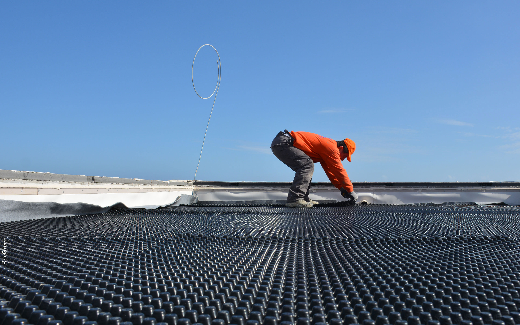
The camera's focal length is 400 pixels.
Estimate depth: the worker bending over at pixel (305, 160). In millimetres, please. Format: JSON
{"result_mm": 4640}
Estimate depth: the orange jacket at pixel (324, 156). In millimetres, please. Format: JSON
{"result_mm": 4729}
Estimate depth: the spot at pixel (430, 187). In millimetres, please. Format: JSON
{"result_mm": 5473}
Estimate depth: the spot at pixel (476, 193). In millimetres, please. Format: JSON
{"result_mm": 5429}
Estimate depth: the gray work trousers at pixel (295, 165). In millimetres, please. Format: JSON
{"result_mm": 4665}
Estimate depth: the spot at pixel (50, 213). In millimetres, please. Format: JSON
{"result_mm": 3094}
